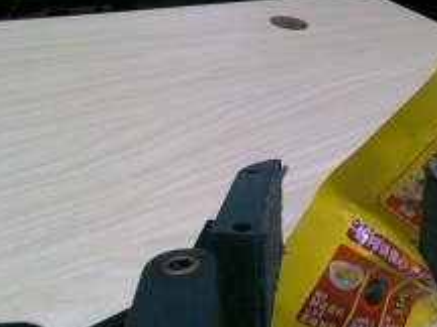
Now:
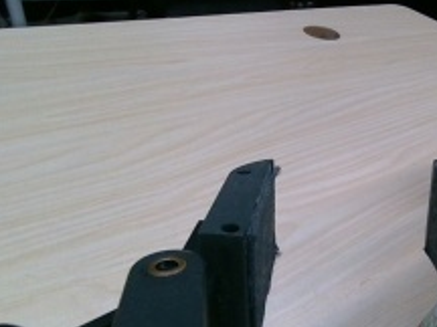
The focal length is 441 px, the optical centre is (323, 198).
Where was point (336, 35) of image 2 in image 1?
[304, 25]
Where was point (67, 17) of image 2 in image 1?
[31, 13]
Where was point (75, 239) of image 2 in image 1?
[23, 246]
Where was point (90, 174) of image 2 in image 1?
[40, 177]
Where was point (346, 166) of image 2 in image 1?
[313, 159]
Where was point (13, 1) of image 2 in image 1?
out of view
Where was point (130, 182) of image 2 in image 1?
[84, 184]
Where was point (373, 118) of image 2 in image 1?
[341, 108]
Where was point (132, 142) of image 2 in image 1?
[87, 141]
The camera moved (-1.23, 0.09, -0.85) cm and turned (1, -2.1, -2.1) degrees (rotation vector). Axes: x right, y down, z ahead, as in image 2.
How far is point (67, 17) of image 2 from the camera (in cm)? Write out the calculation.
Match in image 1: (31, 13)
Lens distortion: small
Without the rotation = (31, 13) rotated by (-1, 2.1, 2.1) degrees = (62, 16)
Shift in x = 62 - 67 = -5 px, too small to triangulate
Estimated depth ≈ 166.2 cm
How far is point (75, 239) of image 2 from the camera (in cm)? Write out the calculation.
Match in image 1: (23, 246)
Lens distortion: small
Without the rotation = (23, 246) rotated by (-1, 2.1, 2.1) degrees = (44, 242)
Shift in x = 44 - 75 = -31 px
Pixels from centre = 44 - 323 = -279 px
Depth = (focal length × move right - pixels from centre × move ahead) / shift = (441 × (-1.23) - (-279) × (-0.85)) / (-31) = (-542.43 - 237.15) / (-31) = -779.58 / (-31) = 25.1 cm
